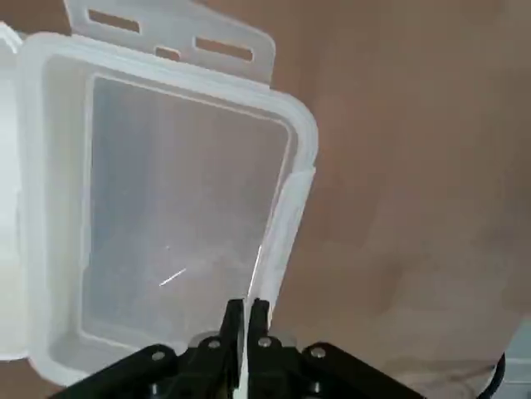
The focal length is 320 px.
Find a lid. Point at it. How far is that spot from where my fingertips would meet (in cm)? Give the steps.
Where the fingertips would meet: pixel (248, 313), depth ≈ 15.6 cm
Lid: pixel (168, 169), depth ≈ 29.2 cm
Forward = object depth - fingertip depth = 29.2 - 15.6 = 13.6 cm
Right of the fingertips ≈ -8.0 cm
Down from the fingertips ≈ -8.3 cm
Distance = sqrt(forward^2 + right^2 + down^2) = sqrt(13.6^2 + (-8.0)^2 + (-8.3)^2) = 17.8 cm
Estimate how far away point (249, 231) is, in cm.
32.3
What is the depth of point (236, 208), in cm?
31.2
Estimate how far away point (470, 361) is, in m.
0.466
